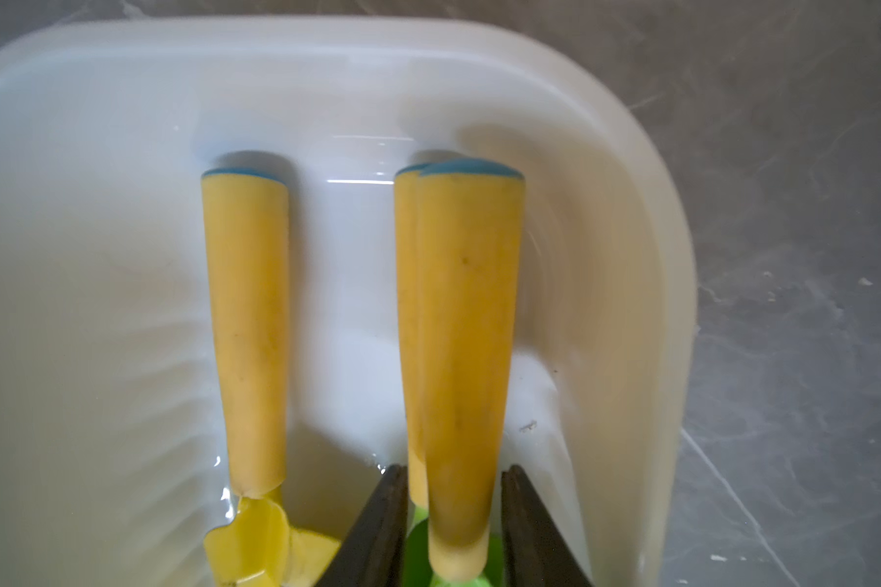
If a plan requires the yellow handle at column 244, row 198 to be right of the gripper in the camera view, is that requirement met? No
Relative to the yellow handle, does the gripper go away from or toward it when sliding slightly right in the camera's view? Away from
